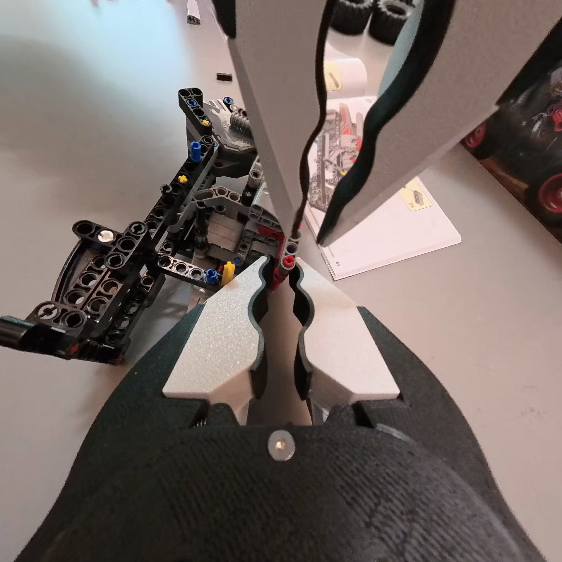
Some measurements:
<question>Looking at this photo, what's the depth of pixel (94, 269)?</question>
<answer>0.092 m</answer>
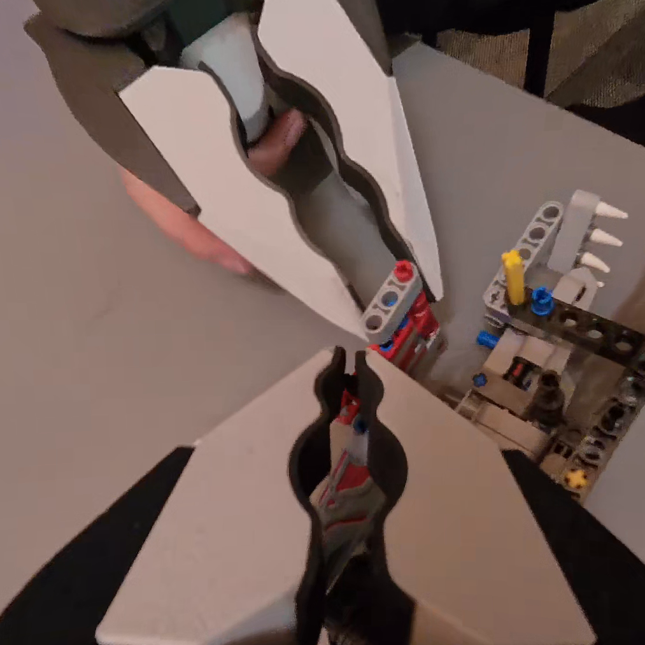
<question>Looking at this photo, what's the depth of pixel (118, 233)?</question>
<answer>0.281 m</answer>
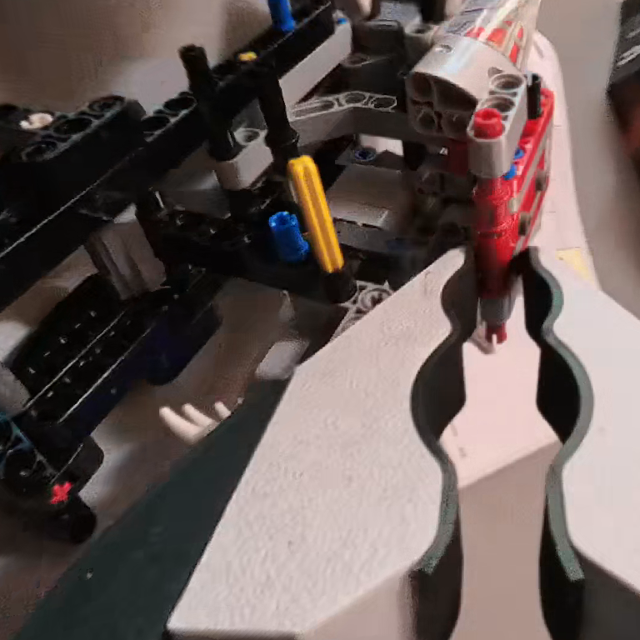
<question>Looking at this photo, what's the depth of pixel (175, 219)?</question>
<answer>0.150 m</answer>
